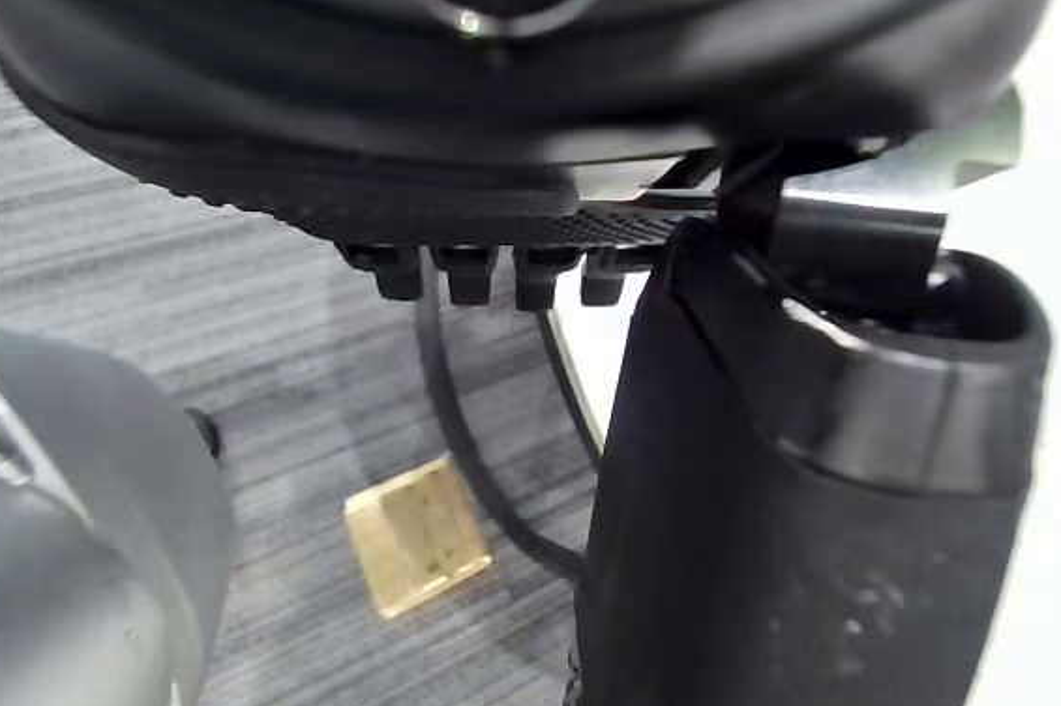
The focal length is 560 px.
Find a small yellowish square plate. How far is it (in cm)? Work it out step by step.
Position in the image: (415, 529)
Opposite edges: (390, 480), (438, 592)
Apparent size = √((438 - 390)² + (592 - 480)²) = 122 px
Real size ≈ 12.5 cm
Distance = focal length × real size / apparent size = 560 × 12.5 / 122 = 57.4 cm
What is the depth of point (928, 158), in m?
0.048
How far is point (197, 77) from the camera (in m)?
0.047
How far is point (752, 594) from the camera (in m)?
0.043
